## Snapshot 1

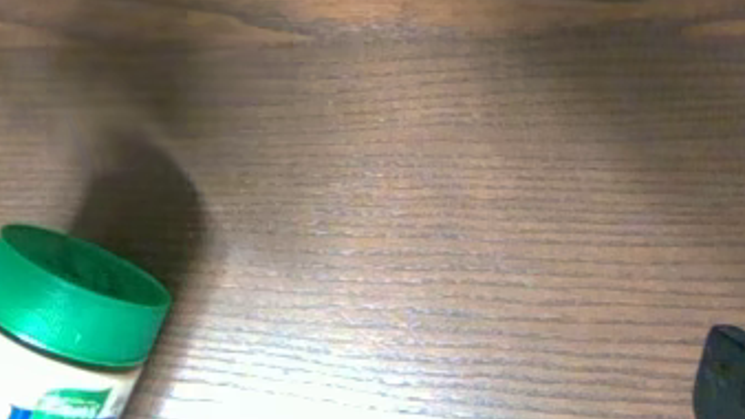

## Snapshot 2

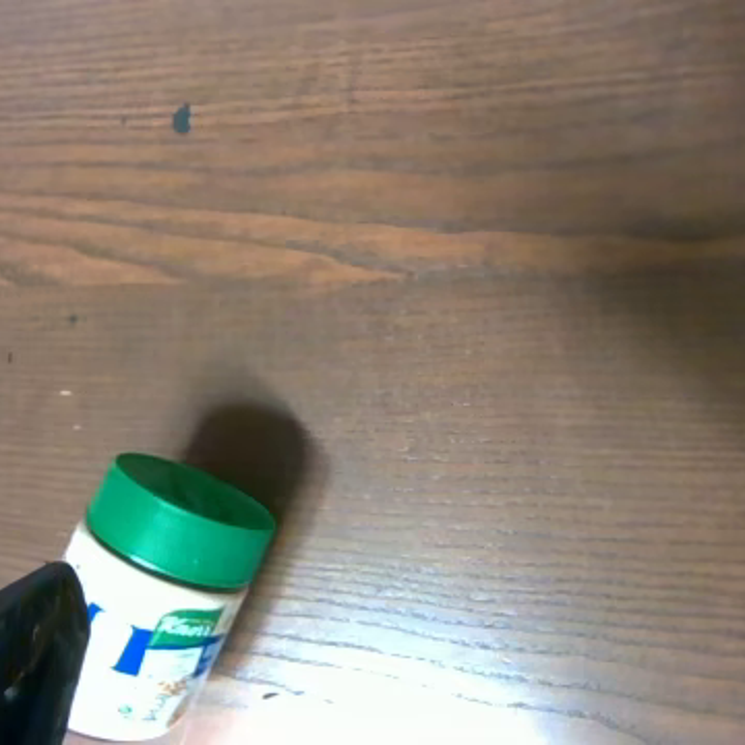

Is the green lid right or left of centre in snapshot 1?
left
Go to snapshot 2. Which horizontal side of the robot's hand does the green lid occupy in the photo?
left
